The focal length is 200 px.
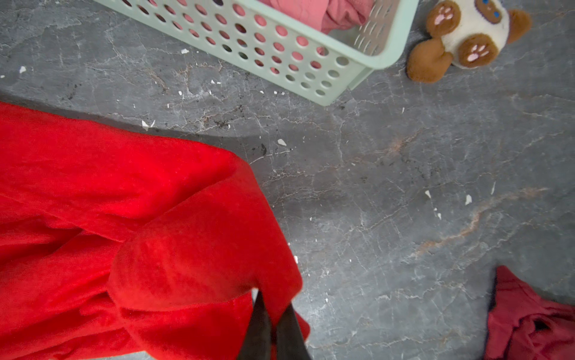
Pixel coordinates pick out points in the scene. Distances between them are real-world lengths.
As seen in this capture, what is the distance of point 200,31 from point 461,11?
9.31 inches

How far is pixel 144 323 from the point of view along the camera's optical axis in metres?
0.15

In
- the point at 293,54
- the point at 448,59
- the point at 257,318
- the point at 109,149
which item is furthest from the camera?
the point at 448,59

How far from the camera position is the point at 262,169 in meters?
0.19

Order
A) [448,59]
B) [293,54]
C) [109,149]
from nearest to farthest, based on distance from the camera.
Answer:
[293,54], [109,149], [448,59]

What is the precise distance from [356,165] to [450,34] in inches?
5.84

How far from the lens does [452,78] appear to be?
0.22 m

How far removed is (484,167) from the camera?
0.718 feet

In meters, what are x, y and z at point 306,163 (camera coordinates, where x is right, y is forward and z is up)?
(0.030, 0.198, 0.016)

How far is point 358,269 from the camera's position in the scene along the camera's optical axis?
197mm

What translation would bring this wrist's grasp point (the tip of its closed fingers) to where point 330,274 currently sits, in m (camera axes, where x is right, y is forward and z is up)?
(0.054, 0.100, -0.034)

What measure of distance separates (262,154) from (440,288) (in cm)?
22.2

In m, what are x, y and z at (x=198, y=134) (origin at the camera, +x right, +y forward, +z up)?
(-0.072, 0.189, 0.040)

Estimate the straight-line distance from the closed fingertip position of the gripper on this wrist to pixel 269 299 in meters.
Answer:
0.02

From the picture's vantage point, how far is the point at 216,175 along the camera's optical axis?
176 mm

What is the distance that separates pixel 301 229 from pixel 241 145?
9.5cm

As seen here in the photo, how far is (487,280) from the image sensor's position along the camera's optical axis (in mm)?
211

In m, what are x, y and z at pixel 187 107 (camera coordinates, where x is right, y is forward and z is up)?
(-0.083, 0.189, 0.064)

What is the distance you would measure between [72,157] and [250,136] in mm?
150

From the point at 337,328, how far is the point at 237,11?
25.6 centimetres

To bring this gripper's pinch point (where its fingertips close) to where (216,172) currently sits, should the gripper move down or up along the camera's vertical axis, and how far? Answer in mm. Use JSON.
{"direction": "up", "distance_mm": 57}

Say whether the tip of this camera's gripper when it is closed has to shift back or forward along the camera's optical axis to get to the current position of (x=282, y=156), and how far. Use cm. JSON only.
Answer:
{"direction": "forward", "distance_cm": 10.2}

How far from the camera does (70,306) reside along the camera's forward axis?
15.4cm

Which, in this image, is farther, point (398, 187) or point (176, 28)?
point (398, 187)

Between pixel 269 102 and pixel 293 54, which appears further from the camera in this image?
pixel 269 102

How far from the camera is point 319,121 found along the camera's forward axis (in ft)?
0.66

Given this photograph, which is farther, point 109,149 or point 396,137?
point 396,137
